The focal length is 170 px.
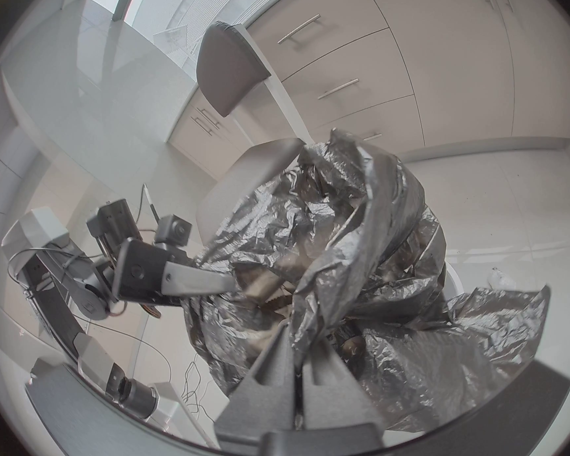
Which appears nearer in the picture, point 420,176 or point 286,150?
point 286,150

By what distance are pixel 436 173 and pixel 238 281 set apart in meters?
0.824

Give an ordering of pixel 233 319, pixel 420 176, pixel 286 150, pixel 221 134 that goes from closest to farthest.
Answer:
pixel 233 319, pixel 286 150, pixel 420 176, pixel 221 134

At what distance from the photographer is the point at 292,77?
0.464 metres

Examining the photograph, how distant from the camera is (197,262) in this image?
0.436ft

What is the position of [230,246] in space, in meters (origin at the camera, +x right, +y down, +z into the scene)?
(-0.040, 0.013, 0.121)

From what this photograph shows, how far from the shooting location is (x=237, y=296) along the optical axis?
0.364 feet

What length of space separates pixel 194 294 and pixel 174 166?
1.168 metres

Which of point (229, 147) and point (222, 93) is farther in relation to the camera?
point (229, 147)

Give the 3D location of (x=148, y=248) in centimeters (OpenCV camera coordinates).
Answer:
(-11.5, 1.7, 12.0)

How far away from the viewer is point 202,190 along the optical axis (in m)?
1.115

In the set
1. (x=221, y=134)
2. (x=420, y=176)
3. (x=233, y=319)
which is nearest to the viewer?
(x=233, y=319)

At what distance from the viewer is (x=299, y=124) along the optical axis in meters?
0.398

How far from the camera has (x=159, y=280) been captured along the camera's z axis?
12.1cm

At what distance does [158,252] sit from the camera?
12.9cm

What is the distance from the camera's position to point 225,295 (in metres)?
0.112

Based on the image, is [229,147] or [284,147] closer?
[284,147]

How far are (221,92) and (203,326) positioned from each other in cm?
61.8

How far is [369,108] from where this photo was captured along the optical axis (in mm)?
474

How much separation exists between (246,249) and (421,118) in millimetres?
701

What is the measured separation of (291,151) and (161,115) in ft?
3.644

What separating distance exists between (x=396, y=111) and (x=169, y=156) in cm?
123.7

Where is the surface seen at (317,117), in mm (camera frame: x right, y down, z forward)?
(121, -429, 581)
